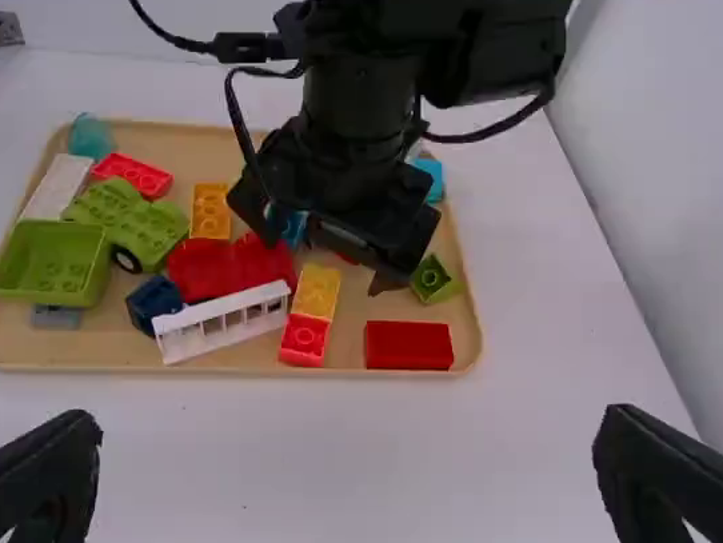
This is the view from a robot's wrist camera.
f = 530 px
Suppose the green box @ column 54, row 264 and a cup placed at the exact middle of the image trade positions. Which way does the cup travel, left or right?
left
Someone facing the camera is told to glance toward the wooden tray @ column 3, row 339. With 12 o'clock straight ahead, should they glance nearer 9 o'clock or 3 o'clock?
3 o'clock
